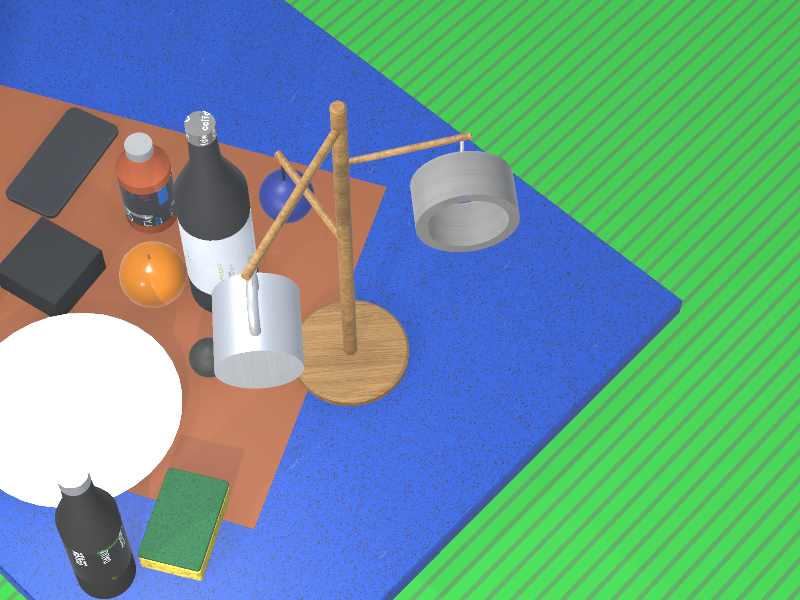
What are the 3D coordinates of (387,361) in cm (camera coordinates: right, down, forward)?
(-1.3, 6.5, 201.6)

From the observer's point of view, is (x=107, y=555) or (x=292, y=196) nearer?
(x=292, y=196)

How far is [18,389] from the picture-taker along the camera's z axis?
2010mm

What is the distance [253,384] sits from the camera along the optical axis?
1.685 m

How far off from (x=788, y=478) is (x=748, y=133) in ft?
2.066

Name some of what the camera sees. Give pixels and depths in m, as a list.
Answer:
- ball (279, 194): 1.906 m
- mug (257, 331): 1.622 m

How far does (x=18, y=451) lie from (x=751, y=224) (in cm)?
147.5

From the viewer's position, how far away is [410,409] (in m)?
2.003

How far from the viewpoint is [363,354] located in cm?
202.1

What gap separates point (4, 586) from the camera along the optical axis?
2.740m

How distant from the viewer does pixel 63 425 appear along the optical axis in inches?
78.33

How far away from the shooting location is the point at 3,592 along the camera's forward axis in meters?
2.735

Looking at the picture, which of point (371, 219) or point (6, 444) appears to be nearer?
point (6, 444)

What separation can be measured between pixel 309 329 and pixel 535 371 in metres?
0.247

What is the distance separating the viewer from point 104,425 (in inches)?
78.32

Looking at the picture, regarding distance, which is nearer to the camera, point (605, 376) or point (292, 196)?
point (292, 196)

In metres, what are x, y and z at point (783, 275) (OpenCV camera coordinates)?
(0.608, -0.039, 3.004)

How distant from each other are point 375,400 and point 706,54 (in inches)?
56.71
